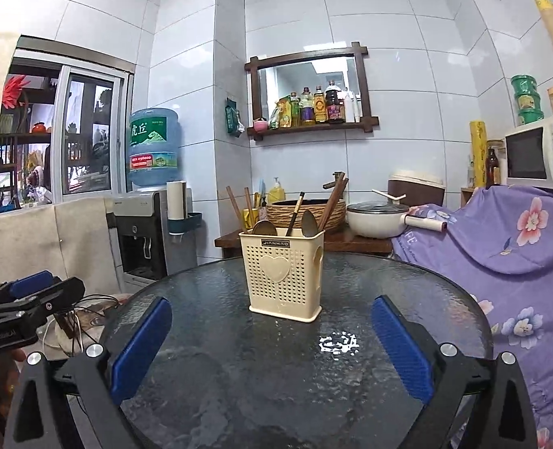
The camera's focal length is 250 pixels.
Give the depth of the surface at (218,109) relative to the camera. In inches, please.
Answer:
45.9
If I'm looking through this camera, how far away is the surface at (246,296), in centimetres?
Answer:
53.8
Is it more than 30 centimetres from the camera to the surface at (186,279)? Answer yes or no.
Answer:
yes
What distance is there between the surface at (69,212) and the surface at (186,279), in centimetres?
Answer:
75.1
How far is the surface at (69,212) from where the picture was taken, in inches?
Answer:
33.5
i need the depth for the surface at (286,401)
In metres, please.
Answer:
0.238
